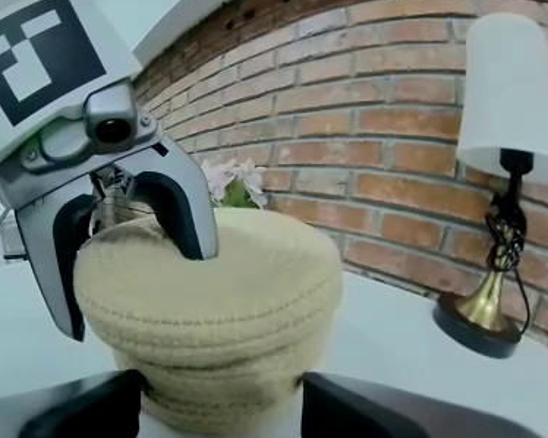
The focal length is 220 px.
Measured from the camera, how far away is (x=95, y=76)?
0.262ft

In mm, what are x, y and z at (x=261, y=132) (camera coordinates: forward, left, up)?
(557, 25, 215)

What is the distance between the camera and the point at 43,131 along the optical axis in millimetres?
75

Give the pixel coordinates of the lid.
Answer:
[223,281]

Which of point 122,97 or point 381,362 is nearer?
point 122,97

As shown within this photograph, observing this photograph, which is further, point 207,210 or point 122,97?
point 207,210

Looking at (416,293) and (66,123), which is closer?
(66,123)

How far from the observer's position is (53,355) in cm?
10.9

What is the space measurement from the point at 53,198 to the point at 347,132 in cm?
46.3

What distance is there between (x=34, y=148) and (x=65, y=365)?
0.178 metres

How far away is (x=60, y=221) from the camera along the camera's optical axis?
0.092 m

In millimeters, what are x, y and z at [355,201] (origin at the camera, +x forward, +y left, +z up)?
(436, -154, 35)

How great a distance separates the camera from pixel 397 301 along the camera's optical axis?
0.325 m

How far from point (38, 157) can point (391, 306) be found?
40.2 cm

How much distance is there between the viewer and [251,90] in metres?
0.565

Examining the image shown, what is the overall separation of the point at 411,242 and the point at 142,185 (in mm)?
411

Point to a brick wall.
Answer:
(399, 62)

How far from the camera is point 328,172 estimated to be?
0.465m

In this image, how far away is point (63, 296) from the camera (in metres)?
0.085
